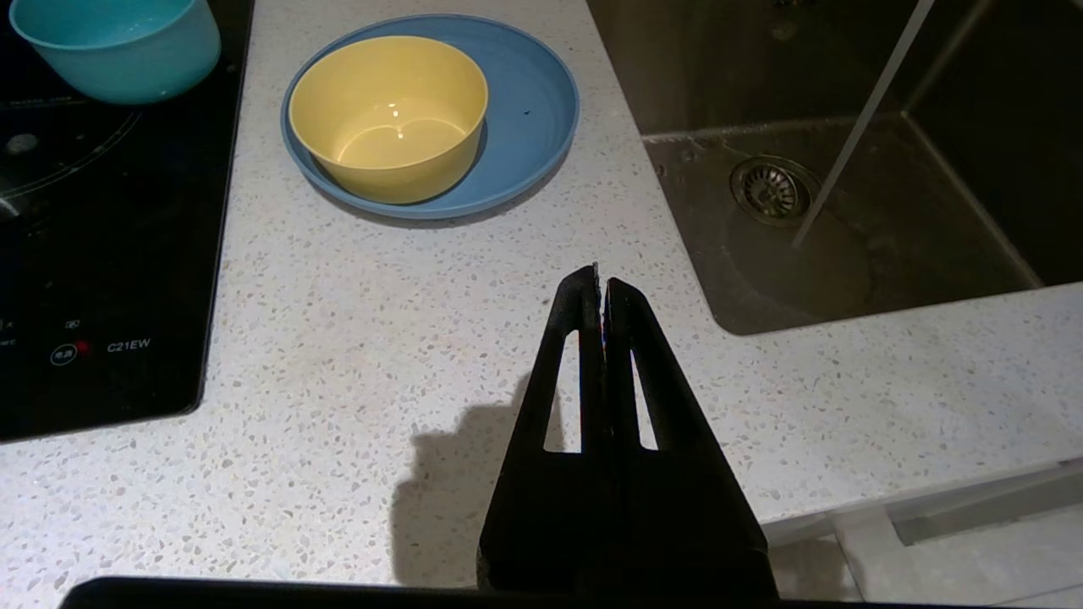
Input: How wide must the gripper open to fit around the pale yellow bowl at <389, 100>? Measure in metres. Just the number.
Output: 0.121
